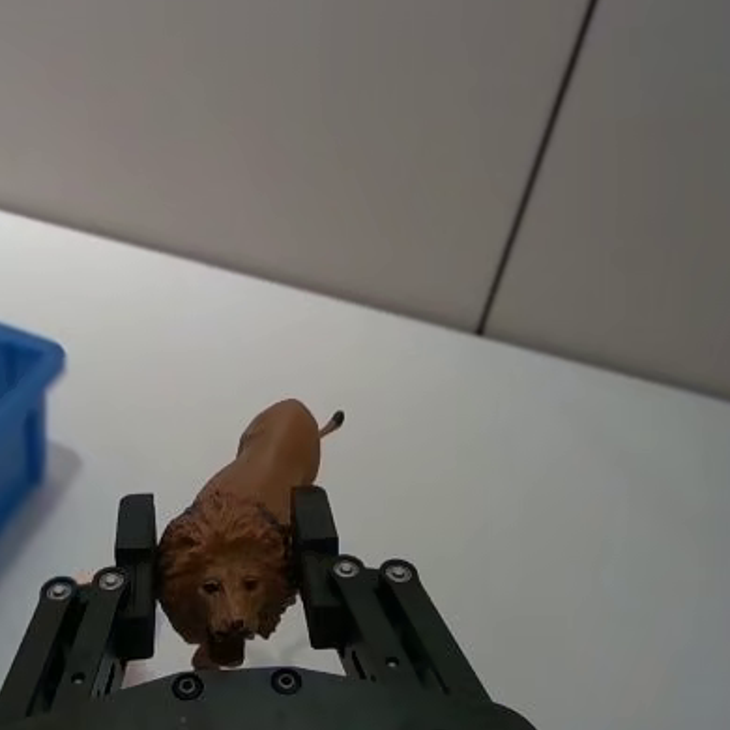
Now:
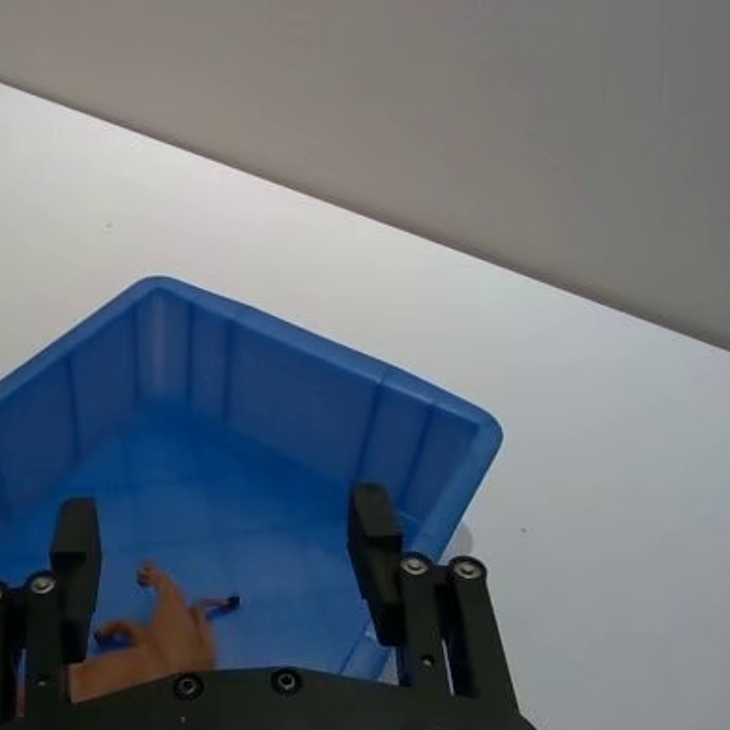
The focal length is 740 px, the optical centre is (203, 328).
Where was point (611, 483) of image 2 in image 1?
[209, 405]
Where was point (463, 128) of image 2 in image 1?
[92, 130]
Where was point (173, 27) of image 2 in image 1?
out of view
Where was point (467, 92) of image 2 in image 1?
[88, 98]
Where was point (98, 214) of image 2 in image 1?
out of view
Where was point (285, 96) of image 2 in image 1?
out of view
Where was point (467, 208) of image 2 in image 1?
[111, 202]
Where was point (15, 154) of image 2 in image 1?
out of view
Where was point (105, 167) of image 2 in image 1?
out of view
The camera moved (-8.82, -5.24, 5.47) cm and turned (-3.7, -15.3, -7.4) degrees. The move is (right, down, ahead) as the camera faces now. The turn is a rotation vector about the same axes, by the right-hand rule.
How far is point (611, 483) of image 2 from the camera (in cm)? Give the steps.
Match in image 1: (209, 405)
Lens distortion: small
Without the rotation = (209, 405) rotated by (3.7, 15.3, 7.4) degrees = (403, 372)
Disparity in x = 403 - 611 = -208 px
Pixels from centre = 403 - 203 = 200 px
Depth = (focal length * move right - pixels from centre * move ahead) / disparity = (740 * (-8.82) - 200 * 5.47) / (-208) = (-6526.8 - 1094) / (-208) = -7620.8 / (-208) = 36.6 cm
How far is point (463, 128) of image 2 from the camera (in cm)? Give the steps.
Match in image 1: (92, 130)
Lens distortion: small
Without the rotation = (92, 130) rotated by (3.7, 15.3, 7.4) degrees = (320, 78)
Disparity in x = 320 - 463 = -143 px
Pixels from centre = 320 - 203 = 117 px
Depth = (focal length * move right - pixels from centre * move ahead) / disparity = (740 * (-8.82) - 117 * 5.47) / (-143) = (-6526.8 - 639.99) / (-143) = -7166.79 / (-143) = 50.1 cm
